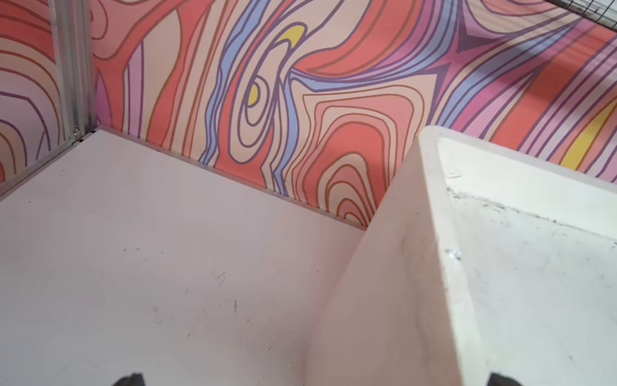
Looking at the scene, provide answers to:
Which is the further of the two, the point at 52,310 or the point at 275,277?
the point at 275,277

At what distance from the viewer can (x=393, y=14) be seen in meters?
0.47

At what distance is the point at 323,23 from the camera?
487mm

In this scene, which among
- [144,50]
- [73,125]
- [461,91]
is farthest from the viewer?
[73,125]

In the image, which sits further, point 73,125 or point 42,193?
point 73,125

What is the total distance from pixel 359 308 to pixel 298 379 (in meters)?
0.15

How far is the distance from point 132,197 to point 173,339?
0.21 metres

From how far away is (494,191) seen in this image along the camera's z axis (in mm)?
283

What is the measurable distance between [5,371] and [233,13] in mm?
449

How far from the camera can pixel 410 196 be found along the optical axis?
0.24 m

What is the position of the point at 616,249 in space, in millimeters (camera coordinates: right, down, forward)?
(257, 44, 294)

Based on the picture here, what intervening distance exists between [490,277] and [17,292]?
434 mm

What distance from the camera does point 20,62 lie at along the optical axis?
1.575 feet

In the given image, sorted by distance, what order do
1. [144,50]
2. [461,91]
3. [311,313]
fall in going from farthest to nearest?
1. [144,50]
2. [461,91]
3. [311,313]

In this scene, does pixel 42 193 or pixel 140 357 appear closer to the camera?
pixel 140 357

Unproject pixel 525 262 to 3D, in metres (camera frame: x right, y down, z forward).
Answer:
(0.147, 0.044, 0.240)

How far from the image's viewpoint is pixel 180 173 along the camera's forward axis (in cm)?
56.8

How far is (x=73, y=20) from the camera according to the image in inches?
19.86

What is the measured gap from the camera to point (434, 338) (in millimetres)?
173

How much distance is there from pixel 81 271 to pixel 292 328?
9.71 inches

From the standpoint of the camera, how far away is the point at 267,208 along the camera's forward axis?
22.47 inches

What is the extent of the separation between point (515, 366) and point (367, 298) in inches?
4.53

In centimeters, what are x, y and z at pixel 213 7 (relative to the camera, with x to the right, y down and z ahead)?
(-12.9, -23.8, 49.7)
